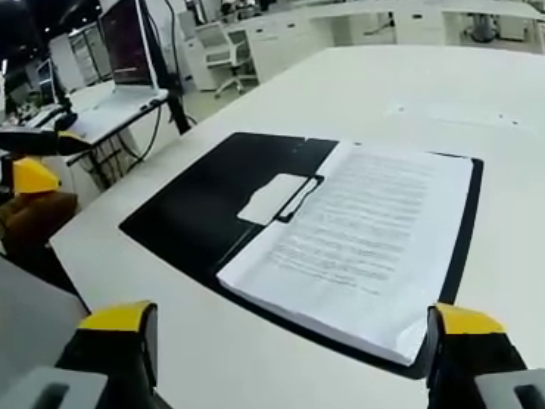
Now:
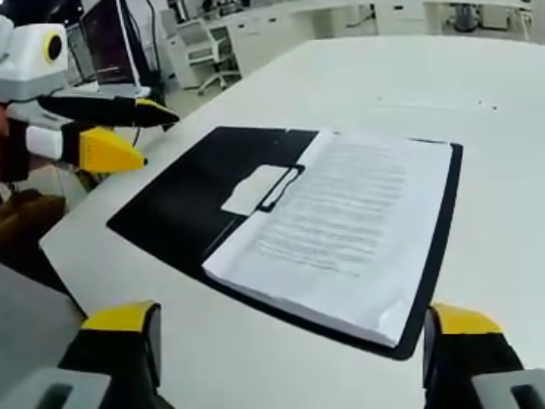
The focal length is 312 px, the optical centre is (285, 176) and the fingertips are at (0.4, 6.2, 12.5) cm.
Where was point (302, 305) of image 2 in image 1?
[318, 320]
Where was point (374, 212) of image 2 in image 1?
[394, 227]
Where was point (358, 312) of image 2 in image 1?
[375, 330]
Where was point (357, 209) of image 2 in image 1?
[376, 223]
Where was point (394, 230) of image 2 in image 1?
[413, 246]
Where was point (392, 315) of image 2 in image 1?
[410, 334]
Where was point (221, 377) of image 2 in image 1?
[231, 389]
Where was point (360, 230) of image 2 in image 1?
[379, 245]
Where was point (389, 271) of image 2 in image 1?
[407, 288]
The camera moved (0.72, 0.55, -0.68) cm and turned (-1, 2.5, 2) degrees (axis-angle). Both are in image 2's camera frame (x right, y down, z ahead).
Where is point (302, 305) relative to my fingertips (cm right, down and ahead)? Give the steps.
In image 1: (318, 320)
Lens distortion: too large to triangulate
Estimated depth: about 25.7 cm
Right of the camera: about 1.5 cm
Down from the camera: about 11.4 cm
From the fingertips = (right, down, depth) - fingertips = (1.5, 11.4, 25.7) - (0.4, 6.2, 12.5) = (1.1, 5.2, 13.2) cm
Would the fingertips close on that exact spot? no
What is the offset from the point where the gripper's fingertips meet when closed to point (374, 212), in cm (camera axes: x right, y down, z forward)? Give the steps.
In image 1: (394, 227)
Lens distortion: small
Corrected for the turn = (394, 227) rotated by (1, -2.5, -2) degrees = (380, 217)
Disparity in x = 380 - 374 = 6 px, too small to triangulate
Estimated depth: about 33.2 cm
Right of the camera: about 9.8 cm
Down from the camera: about 4.0 cm
From the fingertips = (right, down, depth) - fingertips = (9.8, 4.0, 33.2) - (0.4, 6.2, 12.5) = (9.4, -2.2, 20.7) cm
Would the fingertips close on that exact spot? no
